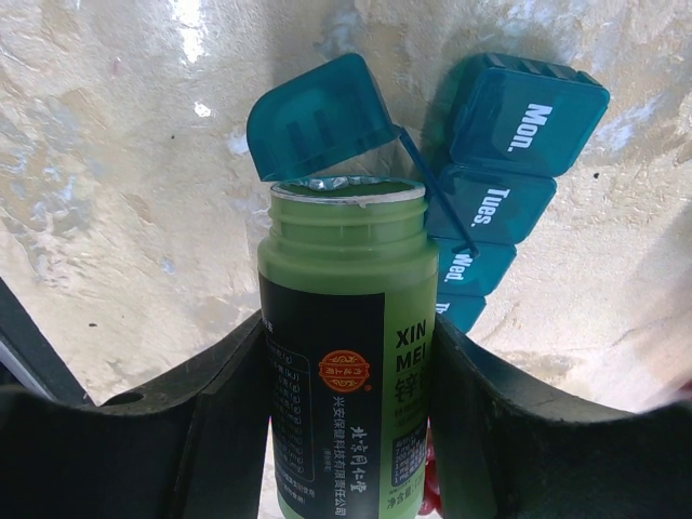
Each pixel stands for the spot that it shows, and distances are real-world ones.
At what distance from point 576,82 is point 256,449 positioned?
0.129m

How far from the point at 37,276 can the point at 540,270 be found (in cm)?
22.3

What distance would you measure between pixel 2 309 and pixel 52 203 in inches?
3.18

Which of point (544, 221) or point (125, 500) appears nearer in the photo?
point (125, 500)

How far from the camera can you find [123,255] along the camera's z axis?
0.175 meters

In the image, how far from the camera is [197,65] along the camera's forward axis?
0.406ft

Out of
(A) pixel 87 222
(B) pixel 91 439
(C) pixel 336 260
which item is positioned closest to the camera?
(B) pixel 91 439

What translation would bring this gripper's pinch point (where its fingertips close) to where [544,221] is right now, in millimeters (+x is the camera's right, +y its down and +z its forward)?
(80, -36, 26)

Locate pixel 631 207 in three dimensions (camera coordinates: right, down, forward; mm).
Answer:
(114, -24, 173)

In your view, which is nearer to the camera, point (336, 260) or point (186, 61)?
point (336, 260)

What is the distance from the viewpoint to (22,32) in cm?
11.5

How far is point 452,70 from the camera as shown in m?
0.129

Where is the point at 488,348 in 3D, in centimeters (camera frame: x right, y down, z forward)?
(7.6, 4.7, 24.2)

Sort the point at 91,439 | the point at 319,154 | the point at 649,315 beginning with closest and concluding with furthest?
1. the point at 91,439
2. the point at 319,154
3. the point at 649,315

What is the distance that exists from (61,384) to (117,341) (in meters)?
0.064

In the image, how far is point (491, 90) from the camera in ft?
0.365

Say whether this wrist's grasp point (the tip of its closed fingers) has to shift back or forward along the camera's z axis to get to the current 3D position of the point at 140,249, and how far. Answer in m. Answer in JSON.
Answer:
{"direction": "forward", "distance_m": 0.023}

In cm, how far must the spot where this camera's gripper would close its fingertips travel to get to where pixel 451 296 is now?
4.6

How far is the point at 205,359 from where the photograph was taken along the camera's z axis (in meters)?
0.096

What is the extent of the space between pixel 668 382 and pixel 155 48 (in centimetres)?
34.9

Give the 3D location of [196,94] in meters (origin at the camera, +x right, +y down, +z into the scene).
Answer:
(-0.049, -0.053, 0.130)

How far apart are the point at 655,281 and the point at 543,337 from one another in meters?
0.062

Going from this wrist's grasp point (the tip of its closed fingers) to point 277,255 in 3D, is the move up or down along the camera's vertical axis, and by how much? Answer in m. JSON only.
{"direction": "up", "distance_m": 0.020}

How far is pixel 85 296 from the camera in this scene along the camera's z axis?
0.191 metres

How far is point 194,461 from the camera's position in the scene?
0.068 metres

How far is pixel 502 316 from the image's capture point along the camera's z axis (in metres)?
0.221
